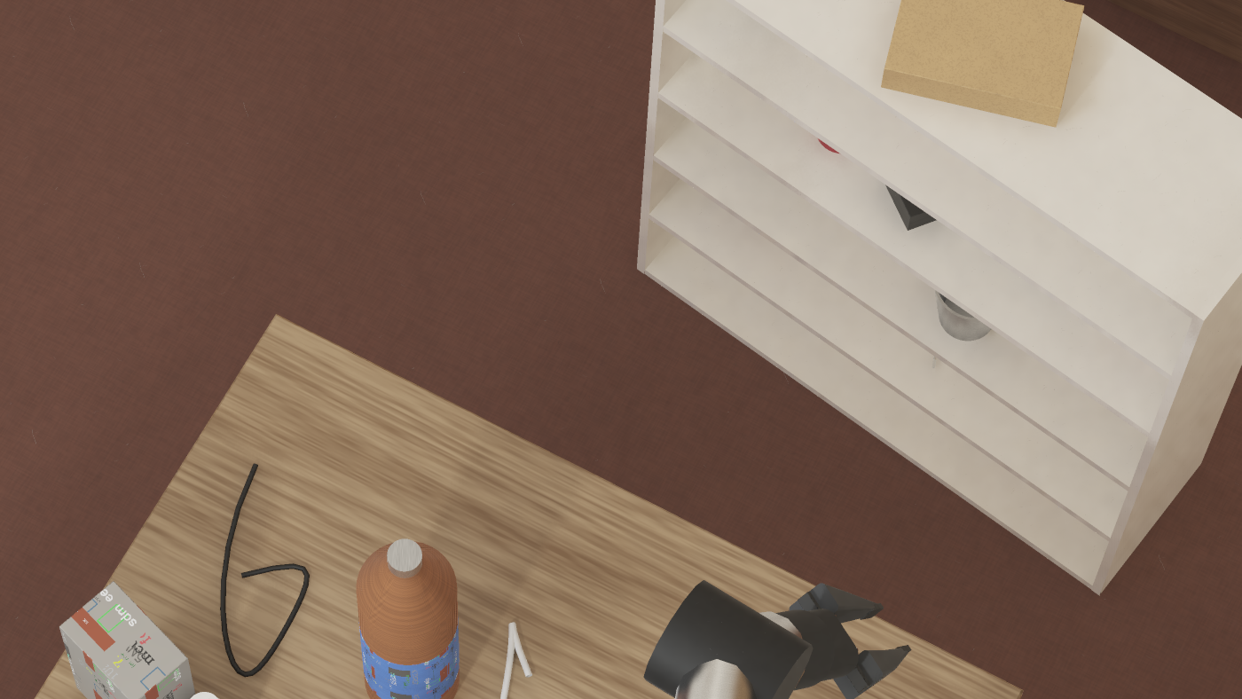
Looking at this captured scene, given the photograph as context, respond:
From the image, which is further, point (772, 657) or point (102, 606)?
point (102, 606)

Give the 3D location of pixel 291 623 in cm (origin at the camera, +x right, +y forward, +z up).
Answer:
(-30.6, 375.9, -25.4)

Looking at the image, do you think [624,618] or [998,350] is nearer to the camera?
[624,618]

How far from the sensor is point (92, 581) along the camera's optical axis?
448.8 centimetres

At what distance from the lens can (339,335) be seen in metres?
4.618

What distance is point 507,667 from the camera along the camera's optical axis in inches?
147.39

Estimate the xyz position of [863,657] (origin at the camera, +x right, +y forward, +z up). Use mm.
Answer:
(204, 3413, -260)

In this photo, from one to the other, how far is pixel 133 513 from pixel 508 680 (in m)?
0.908

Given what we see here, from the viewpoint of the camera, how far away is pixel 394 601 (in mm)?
3492

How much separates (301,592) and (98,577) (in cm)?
77.5

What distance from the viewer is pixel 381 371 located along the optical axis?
3.868 meters

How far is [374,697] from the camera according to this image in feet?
12.167

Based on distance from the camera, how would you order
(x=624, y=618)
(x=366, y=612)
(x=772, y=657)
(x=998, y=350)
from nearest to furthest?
1. (x=772, y=657)
2. (x=366, y=612)
3. (x=624, y=618)
4. (x=998, y=350)

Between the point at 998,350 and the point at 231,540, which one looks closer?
the point at 231,540

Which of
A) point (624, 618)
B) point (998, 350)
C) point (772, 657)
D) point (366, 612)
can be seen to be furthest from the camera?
point (998, 350)

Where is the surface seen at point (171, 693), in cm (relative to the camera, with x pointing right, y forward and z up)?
(-40.0, 360.9, -30.6)

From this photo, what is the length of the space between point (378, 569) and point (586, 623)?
0.332 meters

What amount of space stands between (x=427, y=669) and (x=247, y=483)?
317 millimetres

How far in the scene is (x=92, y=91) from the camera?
473.7cm

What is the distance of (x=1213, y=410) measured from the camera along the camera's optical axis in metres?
4.359

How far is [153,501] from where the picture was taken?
4.529m

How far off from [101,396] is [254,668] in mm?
909

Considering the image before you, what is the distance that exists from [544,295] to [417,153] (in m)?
0.234
